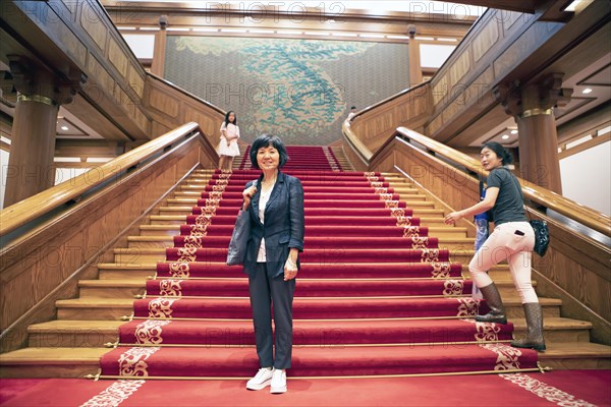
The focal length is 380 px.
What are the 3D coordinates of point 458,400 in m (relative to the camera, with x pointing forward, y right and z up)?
(1.93, 0.77, -0.99)

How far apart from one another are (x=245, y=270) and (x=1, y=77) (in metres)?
5.84

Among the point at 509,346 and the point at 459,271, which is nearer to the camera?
the point at 509,346

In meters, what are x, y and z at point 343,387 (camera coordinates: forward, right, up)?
(2.10, 0.21, -1.01)

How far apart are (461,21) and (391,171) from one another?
8.51m

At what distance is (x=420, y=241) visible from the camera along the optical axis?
12.3 feet

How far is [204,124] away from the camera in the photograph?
10.2 metres

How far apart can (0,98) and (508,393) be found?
364 inches

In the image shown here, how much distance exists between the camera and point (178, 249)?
11.5 ft

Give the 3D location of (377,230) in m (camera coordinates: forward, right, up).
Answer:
(4.00, 0.75, -0.28)

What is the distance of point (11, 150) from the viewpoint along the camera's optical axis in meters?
5.52

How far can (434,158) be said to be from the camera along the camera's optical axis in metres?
5.23

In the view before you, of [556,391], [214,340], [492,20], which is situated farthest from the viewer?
[492,20]

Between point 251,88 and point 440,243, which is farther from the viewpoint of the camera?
point 251,88

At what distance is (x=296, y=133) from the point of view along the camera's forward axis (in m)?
11.9

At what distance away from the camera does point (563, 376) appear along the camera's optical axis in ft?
7.39

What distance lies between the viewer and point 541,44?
5133 millimetres

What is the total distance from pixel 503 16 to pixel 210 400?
7198mm

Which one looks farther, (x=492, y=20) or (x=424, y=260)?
(x=492, y=20)

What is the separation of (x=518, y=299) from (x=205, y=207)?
341 centimetres

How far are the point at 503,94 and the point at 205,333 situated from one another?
6087 millimetres

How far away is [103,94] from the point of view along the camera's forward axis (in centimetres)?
725

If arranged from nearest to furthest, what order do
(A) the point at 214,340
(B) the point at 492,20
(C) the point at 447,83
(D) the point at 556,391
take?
(D) the point at 556,391 < (A) the point at 214,340 < (B) the point at 492,20 < (C) the point at 447,83
